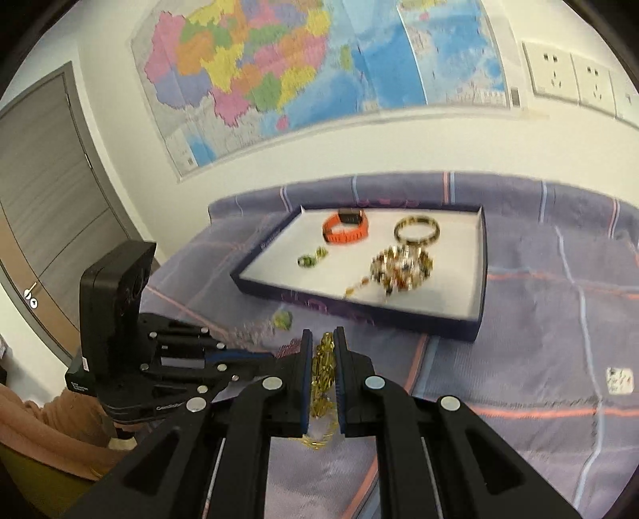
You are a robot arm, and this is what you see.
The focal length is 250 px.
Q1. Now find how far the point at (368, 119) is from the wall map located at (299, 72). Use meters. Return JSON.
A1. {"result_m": 0.156}

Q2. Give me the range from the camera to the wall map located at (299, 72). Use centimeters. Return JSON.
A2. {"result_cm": 32.2}

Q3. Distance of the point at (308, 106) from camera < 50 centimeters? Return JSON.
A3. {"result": true}

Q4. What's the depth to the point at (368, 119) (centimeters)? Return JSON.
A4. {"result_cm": 34.4}

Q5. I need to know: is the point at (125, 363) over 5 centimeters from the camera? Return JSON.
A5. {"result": true}

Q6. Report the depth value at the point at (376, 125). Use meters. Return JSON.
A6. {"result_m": 0.345}

